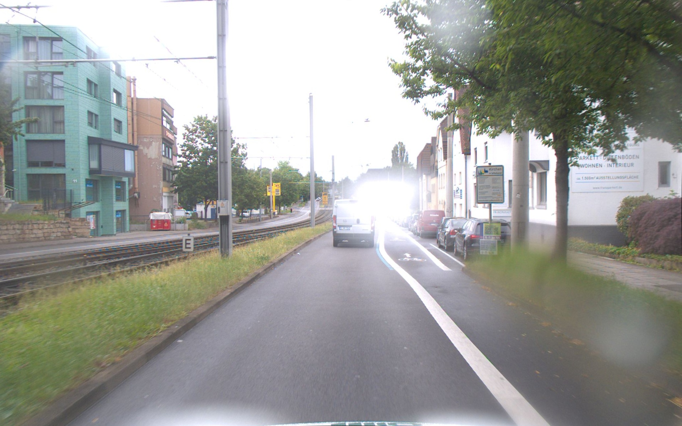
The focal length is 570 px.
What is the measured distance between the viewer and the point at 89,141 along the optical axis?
53.5m

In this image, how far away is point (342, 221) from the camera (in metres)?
26.8

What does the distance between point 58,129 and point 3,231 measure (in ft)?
68.1

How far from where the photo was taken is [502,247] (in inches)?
749

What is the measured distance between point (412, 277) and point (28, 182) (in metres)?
47.3

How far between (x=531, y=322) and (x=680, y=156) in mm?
19941

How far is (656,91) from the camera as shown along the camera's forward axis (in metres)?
7.96

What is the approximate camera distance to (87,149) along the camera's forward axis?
53133 mm

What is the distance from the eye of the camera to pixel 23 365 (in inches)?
184

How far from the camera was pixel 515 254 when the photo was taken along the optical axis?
16.6 m

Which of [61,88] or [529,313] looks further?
[61,88]

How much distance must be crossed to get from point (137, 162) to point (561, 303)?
72.2 meters

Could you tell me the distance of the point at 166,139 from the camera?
7582cm

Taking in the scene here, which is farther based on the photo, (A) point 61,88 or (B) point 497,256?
(A) point 61,88

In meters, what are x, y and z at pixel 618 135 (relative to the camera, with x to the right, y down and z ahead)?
(5.48, -1.42, 11.56)

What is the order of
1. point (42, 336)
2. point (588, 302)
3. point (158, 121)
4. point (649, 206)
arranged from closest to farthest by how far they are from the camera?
point (42, 336) → point (588, 302) → point (649, 206) → point (158, 121)

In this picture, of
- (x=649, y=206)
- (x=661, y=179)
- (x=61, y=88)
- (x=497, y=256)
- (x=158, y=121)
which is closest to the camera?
(x=497, y=256)

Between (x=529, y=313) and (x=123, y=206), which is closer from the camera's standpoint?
(x=529, y=313)

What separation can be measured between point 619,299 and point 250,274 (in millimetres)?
8094

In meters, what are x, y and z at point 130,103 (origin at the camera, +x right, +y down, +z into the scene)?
(-27.61, -12.94, 73.16)

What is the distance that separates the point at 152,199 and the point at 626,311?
73.1 metres

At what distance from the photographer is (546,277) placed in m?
12.1

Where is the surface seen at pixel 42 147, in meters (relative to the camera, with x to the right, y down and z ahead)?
(-26.78, -5.25, 50.52)
